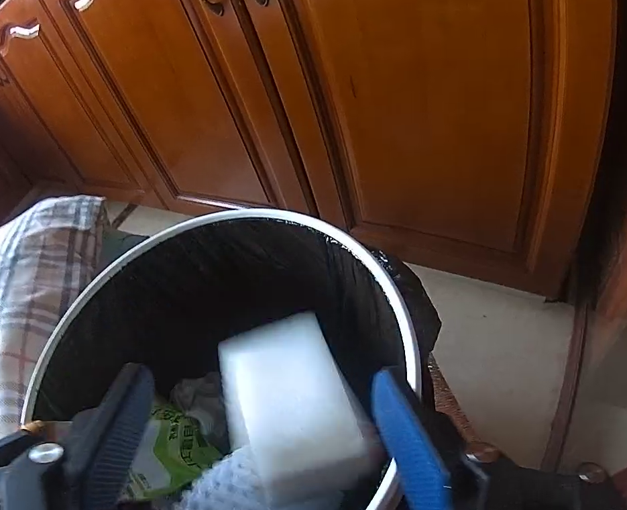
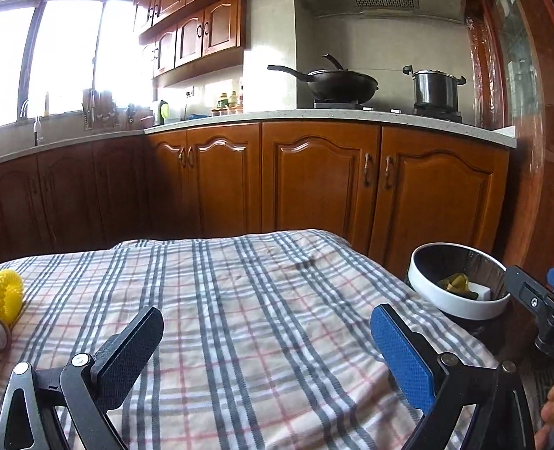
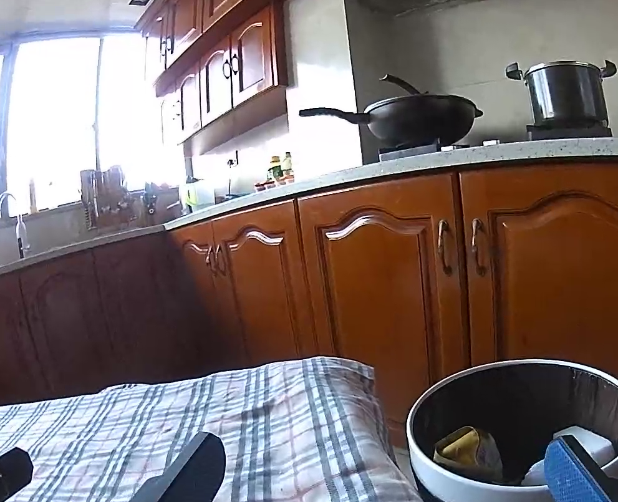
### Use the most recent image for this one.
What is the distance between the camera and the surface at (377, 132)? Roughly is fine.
105 cm

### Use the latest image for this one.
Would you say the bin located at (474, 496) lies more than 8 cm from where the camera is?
yep

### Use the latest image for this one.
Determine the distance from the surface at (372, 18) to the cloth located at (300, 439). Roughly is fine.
148 cm

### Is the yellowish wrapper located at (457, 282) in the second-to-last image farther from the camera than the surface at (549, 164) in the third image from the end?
nope

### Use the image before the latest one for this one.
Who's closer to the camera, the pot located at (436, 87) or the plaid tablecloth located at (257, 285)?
the plaid tablecloth

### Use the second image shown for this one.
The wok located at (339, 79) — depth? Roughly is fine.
88 cm

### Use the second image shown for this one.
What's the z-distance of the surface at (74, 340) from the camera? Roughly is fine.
20 cm

